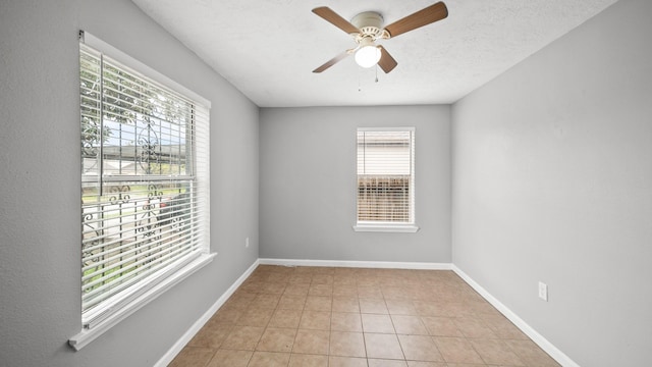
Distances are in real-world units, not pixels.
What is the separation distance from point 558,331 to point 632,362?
1.69 feet

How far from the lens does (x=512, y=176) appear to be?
8.36ft

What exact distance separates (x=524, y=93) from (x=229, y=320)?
343 cm

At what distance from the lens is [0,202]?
99cm

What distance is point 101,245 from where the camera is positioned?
1432 mm

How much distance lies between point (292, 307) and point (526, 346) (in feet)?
6.87

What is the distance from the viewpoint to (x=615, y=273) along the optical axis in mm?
1604

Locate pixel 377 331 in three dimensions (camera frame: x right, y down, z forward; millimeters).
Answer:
(462, 1332, 2383)

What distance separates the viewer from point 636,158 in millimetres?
1498

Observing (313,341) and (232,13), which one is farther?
(313,341)

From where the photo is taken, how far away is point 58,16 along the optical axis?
119 cm

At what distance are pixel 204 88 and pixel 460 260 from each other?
373cm

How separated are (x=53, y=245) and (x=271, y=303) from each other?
2076 millimetres

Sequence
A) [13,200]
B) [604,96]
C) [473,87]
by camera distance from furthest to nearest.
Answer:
[473,87] → [604,96] → [13,200]

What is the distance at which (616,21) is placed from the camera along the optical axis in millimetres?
1592

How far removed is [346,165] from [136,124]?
9.03ft

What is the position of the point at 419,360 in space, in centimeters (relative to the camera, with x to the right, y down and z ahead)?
(71, 135, 203)

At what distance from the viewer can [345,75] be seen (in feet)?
9.04

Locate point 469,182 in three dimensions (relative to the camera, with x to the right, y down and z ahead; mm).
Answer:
(1818, -6, 3367)

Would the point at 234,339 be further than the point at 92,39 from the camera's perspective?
Yes

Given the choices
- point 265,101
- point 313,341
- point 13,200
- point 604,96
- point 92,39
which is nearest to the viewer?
point 13,200

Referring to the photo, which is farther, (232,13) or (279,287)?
(279,287)

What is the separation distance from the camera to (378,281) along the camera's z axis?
3453 millimetres
